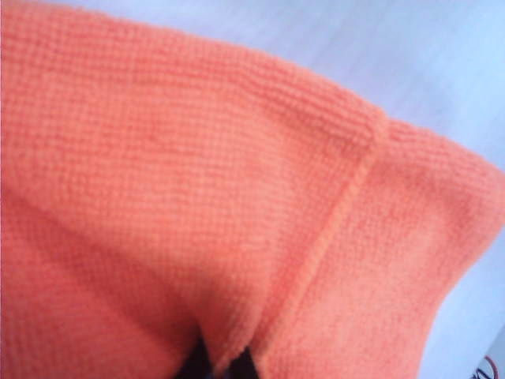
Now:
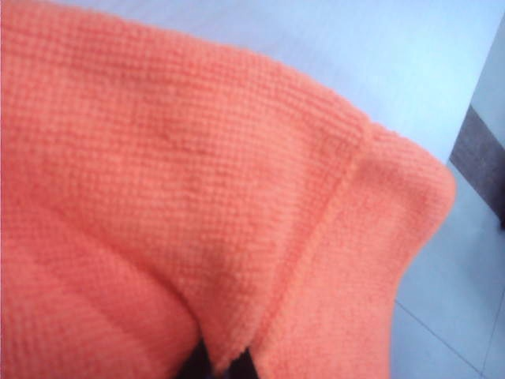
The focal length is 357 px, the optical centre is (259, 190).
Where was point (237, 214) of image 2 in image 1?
moved
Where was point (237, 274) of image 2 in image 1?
moved
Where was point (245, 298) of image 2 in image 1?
moved
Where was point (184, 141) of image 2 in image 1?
moved
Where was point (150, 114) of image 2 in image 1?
moved
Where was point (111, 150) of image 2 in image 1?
moved
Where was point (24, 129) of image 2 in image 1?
moved
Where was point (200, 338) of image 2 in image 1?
moved
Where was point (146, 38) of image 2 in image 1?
moved
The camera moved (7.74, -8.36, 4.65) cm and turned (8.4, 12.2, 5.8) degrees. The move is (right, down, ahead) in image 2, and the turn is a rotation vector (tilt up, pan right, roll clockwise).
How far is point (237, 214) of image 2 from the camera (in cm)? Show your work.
In image 1: it moved, so can't triangulate
Estimated depth ≈ 8.9 cm
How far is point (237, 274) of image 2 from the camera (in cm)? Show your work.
In image 1: it moved, so can't triangulate
Estimated depth ≈ 9.0 cm
